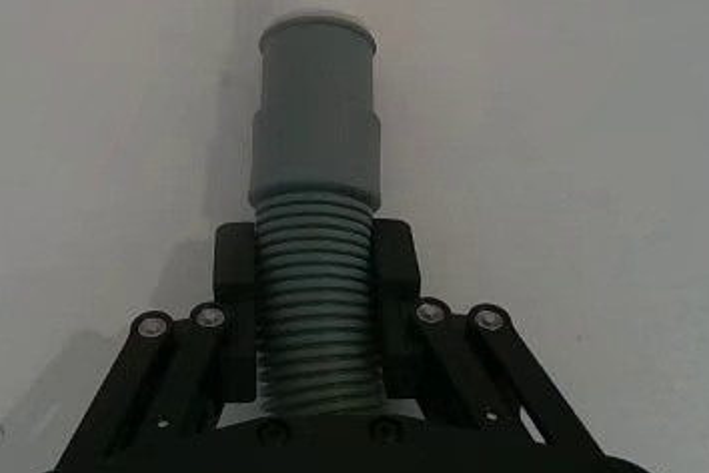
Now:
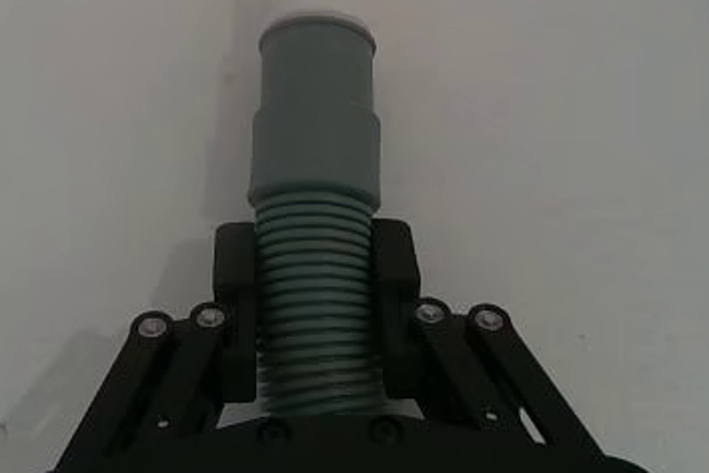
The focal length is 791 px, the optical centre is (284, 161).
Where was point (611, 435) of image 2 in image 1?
[611, 435]
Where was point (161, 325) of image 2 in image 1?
on the gripper
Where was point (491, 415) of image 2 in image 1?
on the gripper
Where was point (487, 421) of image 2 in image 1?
on the gripper
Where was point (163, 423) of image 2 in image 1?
on the gripper
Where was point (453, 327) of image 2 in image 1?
on the gripper
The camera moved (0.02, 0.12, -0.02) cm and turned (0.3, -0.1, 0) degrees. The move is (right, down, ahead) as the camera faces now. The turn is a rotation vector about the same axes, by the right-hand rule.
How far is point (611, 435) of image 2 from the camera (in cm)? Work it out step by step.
Same point in image 1: (611, 435)
Lens distortion: small
Corrected for the turn = (611, 435) rotated by (-0.3, 0.1, 0) degrees = (613, 440)
Disparity in y = 440 - 435 = 5 px, too small to triangulate
Depth by eye ≈ 14.3 cm
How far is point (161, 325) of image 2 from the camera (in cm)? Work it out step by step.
Same point in image 1: it moves with the camera, so can't triangulate
Depth by eye ≈ 13.6 cm
